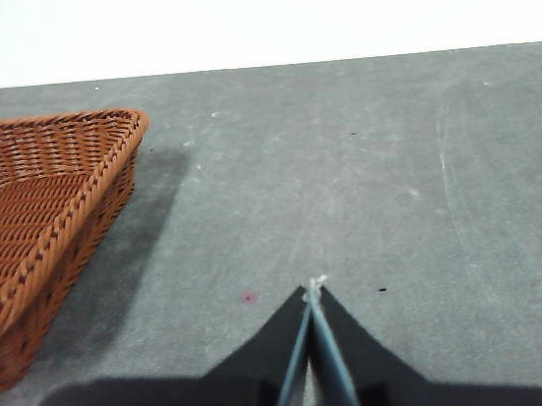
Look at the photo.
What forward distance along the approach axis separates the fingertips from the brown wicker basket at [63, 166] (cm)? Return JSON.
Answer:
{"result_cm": 29.0}
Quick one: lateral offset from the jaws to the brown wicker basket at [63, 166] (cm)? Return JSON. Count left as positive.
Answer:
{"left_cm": 23.7}
